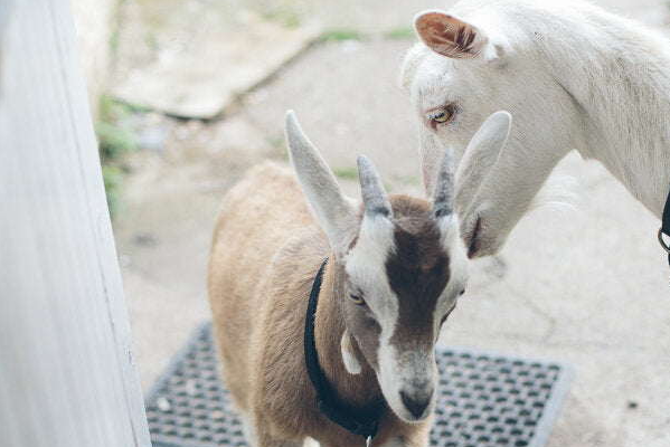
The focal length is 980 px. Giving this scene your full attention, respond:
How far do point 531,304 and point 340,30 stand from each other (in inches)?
139

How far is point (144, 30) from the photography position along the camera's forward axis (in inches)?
302

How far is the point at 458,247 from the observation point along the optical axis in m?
2.23

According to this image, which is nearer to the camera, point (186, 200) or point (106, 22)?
point (186, 200)

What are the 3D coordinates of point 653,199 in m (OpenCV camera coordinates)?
(0.87, -0.07, 2.62)

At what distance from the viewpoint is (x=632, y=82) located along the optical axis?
2564 mm

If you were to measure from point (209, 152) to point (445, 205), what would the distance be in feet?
13.1

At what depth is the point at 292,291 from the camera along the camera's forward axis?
2874 mm

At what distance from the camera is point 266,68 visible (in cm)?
692

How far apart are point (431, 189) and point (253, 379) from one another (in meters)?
0.76

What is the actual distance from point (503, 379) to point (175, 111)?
3241 mm

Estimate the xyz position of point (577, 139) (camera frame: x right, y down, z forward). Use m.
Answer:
(0.68, -0.24, 2.73)

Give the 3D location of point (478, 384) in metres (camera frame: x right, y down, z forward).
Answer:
(0.60, 0.68, 4.09)

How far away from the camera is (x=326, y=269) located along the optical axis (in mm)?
2691

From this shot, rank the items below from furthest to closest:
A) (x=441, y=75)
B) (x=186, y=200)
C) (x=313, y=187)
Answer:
(x=186, y=200) → (x=441, y=75) → (x=313, y=187)

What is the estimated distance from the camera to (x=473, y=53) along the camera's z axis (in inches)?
103

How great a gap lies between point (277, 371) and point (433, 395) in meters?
0.62

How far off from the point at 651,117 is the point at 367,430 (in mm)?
1116

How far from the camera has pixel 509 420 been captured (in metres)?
3.87

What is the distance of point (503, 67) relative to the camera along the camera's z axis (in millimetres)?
2663

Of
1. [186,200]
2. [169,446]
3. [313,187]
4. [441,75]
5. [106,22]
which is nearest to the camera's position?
[313,187]

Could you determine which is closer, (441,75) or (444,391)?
(441,75)

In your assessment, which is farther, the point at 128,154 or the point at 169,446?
the point at 128,154
